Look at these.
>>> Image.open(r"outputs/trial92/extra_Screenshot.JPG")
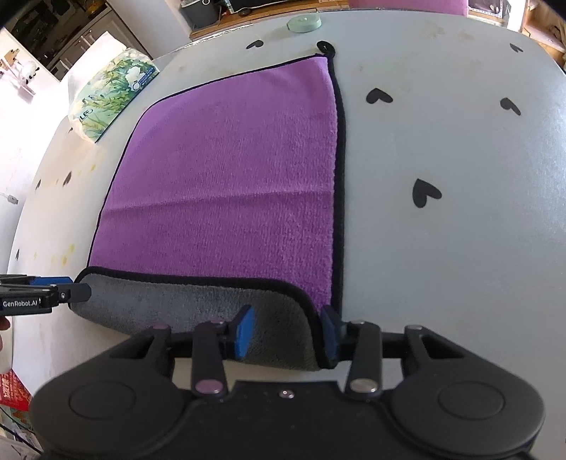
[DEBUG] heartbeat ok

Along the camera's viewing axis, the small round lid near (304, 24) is 11.0 inches out.
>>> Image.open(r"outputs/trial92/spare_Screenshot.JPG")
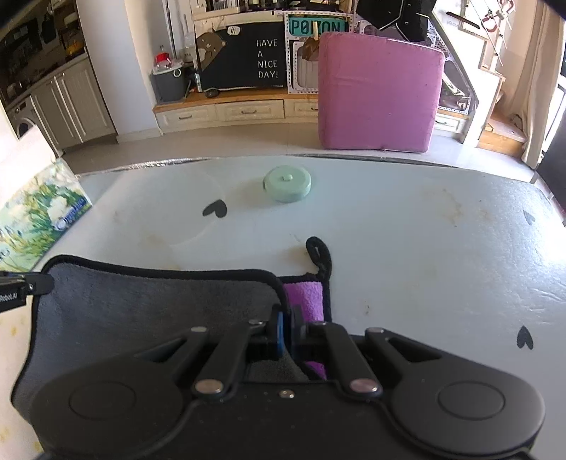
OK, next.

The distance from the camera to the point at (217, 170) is 12.0 inches.
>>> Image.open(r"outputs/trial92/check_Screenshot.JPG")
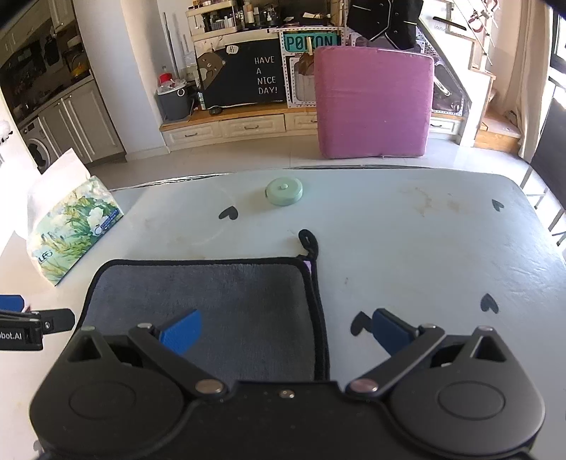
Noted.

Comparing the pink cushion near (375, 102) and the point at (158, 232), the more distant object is the pink cushion near (375, 102).
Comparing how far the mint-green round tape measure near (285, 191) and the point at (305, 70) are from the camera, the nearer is the mint-green round tape measure near (285, 191).
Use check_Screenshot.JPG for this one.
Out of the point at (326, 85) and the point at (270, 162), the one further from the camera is the point at (270, 162).
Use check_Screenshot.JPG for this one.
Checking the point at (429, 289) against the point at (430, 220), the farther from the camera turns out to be the point at (430, 220).
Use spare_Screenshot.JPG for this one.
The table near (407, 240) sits 9.3 inches from the camera.
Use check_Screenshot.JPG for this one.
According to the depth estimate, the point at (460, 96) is 55.7 inches from the camera.
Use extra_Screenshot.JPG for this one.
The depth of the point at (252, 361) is 6.4 inches.
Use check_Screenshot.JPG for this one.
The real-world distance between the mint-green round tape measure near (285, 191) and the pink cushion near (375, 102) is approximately 53.4 inches.
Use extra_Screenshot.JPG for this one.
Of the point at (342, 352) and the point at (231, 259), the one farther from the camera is the point at (231, 259).
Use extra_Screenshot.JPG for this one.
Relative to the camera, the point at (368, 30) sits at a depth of 10.2 inches.
